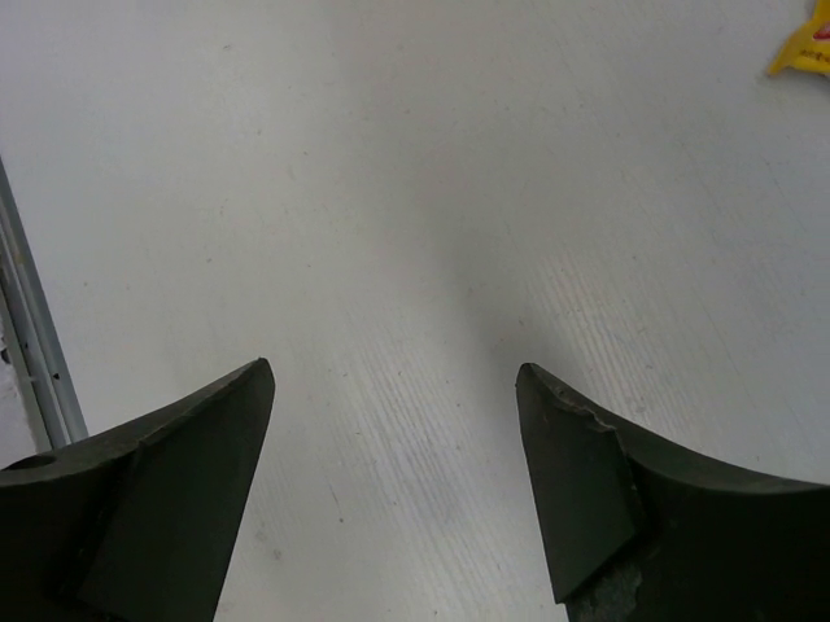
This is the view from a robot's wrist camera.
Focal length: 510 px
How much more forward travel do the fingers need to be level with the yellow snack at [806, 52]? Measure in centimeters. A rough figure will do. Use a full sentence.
Ignoring sideways offset, the yellow snack at [806, 52] is ahead of the fingertips along the approach axis by 16 centimeters.
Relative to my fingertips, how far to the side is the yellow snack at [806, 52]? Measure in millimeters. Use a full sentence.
Laterally, the yellow snack at [806, 52] lies away from the gripper tips by 187 millimeters right.
